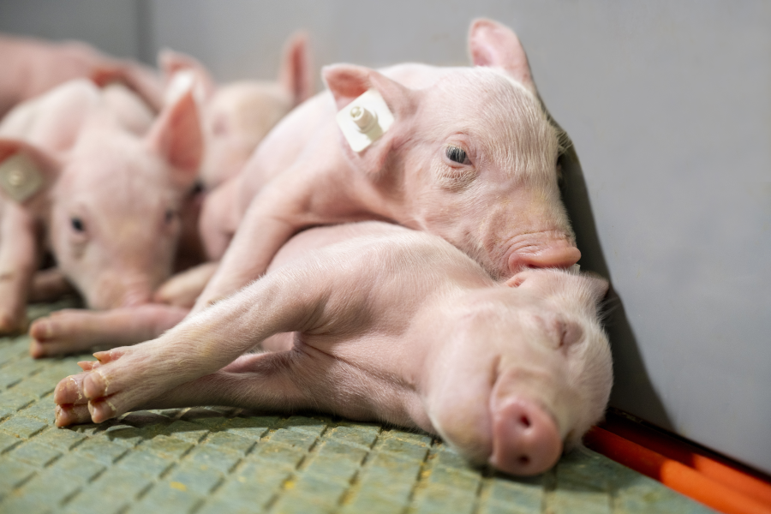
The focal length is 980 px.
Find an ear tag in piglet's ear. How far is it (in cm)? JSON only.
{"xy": [365, 120], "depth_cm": 47.6}
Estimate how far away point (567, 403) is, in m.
0.38
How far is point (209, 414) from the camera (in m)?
0.43
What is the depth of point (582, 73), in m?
0.45
